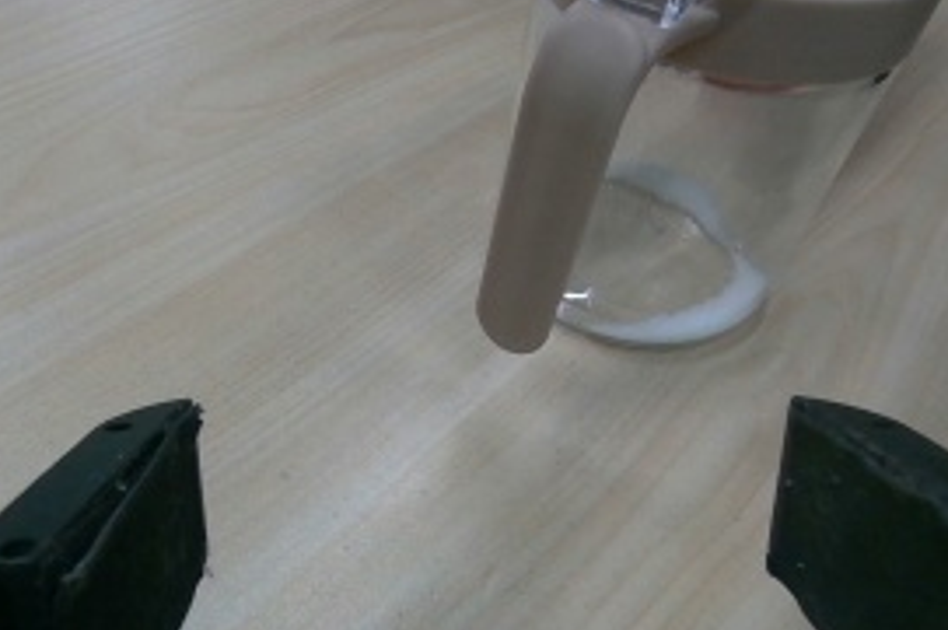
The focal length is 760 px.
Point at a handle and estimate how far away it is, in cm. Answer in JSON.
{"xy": [603, 43], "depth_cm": 12.2}
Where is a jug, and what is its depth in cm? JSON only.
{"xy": [711, 71], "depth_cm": 13.9}
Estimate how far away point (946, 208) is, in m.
0.254
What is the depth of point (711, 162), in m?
0.162
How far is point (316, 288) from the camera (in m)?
0.207
